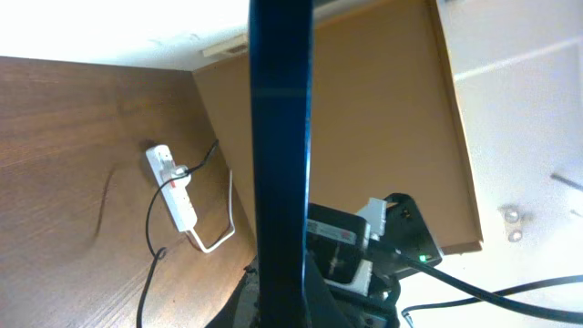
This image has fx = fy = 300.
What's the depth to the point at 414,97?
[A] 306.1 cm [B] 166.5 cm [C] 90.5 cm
C
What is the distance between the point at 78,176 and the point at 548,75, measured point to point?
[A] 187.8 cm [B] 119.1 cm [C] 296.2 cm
C
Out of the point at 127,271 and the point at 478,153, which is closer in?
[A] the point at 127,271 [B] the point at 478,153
A
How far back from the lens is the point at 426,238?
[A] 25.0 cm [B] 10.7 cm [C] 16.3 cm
A
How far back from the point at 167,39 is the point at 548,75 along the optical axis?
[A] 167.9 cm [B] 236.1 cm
A
